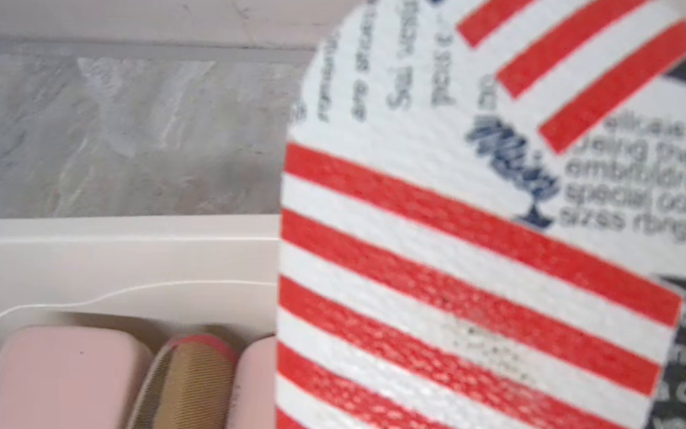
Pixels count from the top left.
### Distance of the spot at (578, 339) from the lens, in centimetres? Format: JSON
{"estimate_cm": 5.9}

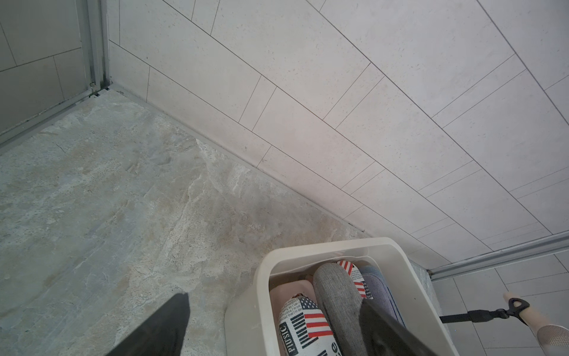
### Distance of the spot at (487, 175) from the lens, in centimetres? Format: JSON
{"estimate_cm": 46.4}

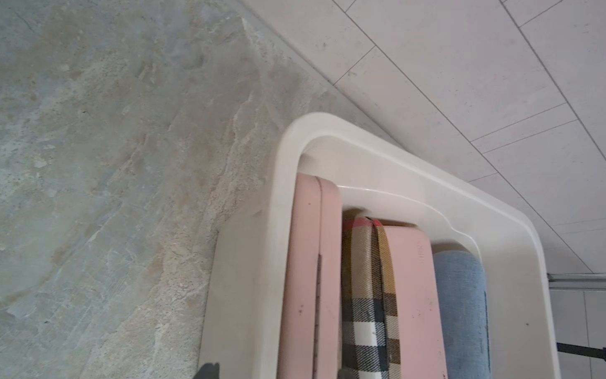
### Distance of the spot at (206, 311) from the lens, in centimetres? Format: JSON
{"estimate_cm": 25.4}

